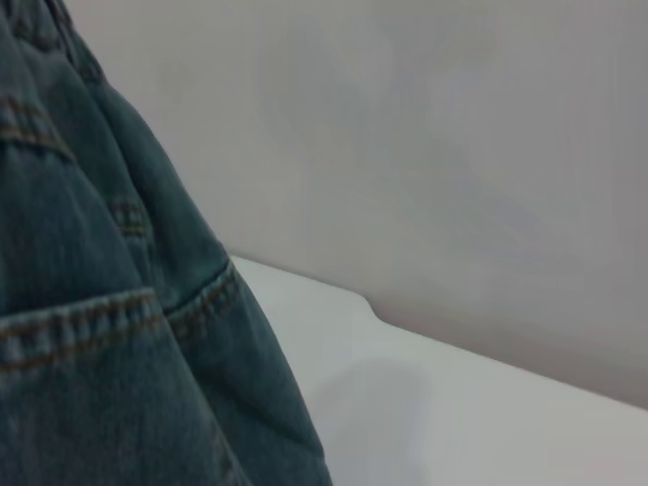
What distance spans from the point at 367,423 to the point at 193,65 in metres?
0.319

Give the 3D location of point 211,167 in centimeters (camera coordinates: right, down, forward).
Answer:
(-9.5, -6.4, 61.3)

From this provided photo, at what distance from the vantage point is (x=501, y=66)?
0.373 metres

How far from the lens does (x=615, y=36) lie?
12.81 inches

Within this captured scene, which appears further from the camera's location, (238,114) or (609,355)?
(238,114)

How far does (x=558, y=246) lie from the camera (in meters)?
0.393

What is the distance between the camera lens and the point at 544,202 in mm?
388

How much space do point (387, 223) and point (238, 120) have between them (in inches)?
6.02

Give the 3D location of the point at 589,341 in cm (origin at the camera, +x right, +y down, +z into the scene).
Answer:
(14.6, 5.4, 40.3)

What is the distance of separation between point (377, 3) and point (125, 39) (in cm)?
29.5

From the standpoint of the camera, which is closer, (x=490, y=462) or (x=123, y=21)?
(x=490, y=462)

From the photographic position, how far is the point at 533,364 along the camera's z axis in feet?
1.441

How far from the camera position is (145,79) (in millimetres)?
630

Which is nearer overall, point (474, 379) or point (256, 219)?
point (474, 379)

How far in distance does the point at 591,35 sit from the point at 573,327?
16.1cm

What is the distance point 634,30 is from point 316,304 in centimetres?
29.7

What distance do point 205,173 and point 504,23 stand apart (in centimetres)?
32.8

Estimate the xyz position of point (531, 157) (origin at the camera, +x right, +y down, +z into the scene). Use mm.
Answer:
(109, -45, 383)

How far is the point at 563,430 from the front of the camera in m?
0.364

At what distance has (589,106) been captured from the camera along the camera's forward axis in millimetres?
348

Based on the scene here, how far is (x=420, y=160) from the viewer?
1.443 feet
